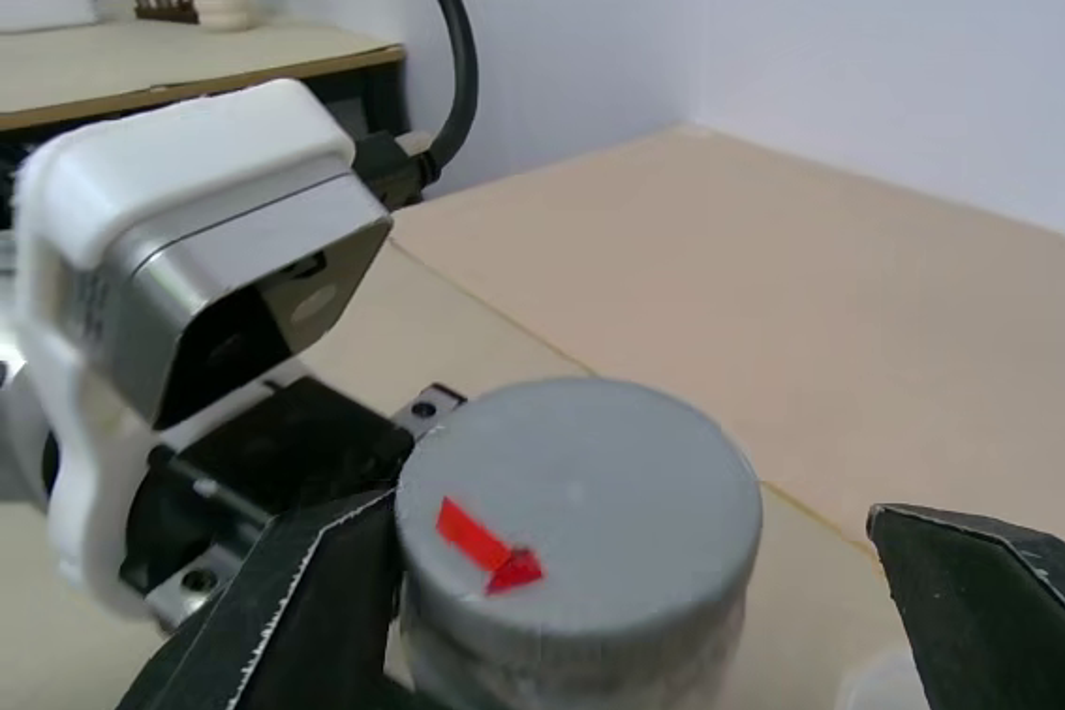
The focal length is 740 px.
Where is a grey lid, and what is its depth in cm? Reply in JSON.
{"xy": [607, 478], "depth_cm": 9.7}
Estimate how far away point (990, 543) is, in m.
0.076
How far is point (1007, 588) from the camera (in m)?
0.073
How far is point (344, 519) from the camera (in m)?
0.078
